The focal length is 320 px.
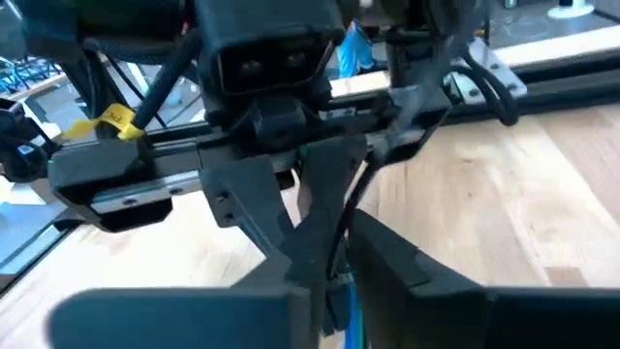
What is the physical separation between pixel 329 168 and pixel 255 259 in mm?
129

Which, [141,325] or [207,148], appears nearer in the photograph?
[141,325]

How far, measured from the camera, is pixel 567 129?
0.260m

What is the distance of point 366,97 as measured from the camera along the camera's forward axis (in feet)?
0.551

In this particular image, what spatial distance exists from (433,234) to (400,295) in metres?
0.165

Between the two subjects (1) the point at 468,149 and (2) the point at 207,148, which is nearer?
(2) the point at 207,148

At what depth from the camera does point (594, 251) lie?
16.9cm

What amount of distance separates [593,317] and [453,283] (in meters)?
0.026

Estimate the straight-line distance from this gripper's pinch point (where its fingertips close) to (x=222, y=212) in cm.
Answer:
5.8

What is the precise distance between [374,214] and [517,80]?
18.2 centimetres

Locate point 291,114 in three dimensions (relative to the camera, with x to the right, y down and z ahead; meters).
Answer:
(-0.008, -0.027, 0.139)

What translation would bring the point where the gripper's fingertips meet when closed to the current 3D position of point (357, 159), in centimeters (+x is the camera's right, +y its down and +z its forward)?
(1.3, -2.6, 3.9)

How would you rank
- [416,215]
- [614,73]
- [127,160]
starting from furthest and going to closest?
[614,73], [416,215], [127,160]

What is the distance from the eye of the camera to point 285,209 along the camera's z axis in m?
0.137

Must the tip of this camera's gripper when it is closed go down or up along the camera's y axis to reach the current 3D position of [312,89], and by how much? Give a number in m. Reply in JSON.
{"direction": "up", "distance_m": 0.059}

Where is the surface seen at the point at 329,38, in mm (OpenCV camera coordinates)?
(8, -51, 117)

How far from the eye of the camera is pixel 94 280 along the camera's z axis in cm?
27.2

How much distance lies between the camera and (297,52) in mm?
120

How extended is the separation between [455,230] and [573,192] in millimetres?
82

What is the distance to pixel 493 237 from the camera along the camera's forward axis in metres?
0.196

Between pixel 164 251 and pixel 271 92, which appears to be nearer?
pixel 271 92

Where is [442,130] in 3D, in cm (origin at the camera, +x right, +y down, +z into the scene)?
(13.6, -4.5, 31.7)

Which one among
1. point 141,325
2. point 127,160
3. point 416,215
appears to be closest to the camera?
point 141,325

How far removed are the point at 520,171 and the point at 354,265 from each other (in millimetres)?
204

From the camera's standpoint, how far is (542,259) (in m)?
0.175

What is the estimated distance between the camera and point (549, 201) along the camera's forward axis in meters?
0.206

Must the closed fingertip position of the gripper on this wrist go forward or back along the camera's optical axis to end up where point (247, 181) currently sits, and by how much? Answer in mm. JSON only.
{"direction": "forward", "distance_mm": 27}
